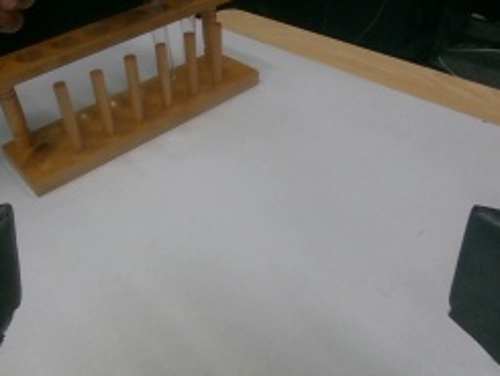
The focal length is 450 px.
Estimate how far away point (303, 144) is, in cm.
36.4
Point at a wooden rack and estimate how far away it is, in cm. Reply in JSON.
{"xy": [54, 152], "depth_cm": 36.0}
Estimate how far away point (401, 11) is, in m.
1.417
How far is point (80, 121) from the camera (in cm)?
38.9
